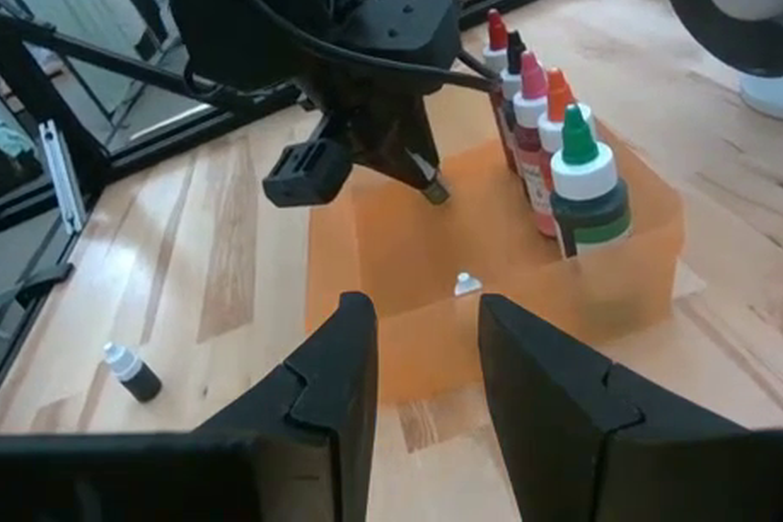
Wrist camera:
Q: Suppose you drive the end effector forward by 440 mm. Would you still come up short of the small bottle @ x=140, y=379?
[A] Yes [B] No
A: [B] No
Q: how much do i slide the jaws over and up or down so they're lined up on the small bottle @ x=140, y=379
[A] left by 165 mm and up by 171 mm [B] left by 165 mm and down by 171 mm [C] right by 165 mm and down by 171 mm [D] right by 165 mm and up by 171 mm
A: [B] left by 165 mm and down by 171 mm
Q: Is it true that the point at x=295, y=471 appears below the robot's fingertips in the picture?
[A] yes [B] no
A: [A] yes
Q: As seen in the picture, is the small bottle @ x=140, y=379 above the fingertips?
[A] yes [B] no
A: [B] no
